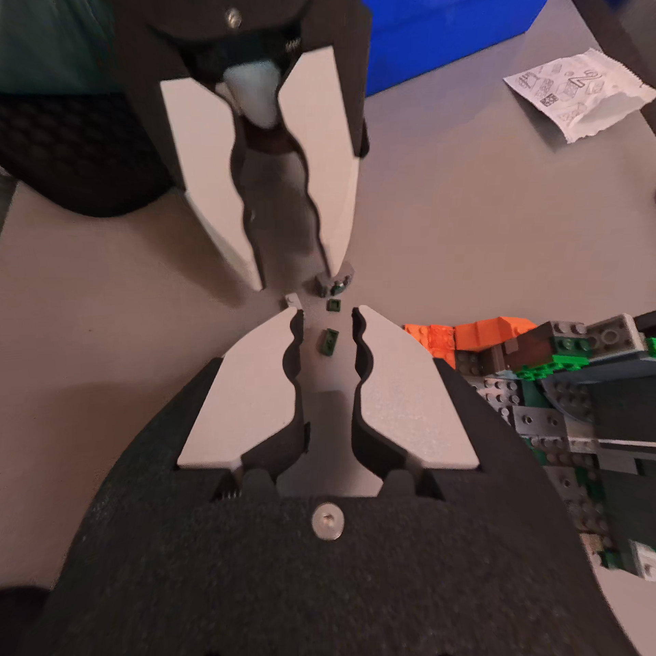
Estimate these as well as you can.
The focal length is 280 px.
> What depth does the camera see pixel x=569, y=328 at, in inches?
5 inches
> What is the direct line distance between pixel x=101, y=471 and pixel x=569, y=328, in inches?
10 inches
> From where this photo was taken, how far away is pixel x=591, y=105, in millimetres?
241 millimetres
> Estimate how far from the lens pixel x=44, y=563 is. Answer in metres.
0.13 metres
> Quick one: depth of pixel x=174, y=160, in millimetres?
120 millimetres
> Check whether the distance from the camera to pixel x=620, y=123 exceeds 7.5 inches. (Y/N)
Y
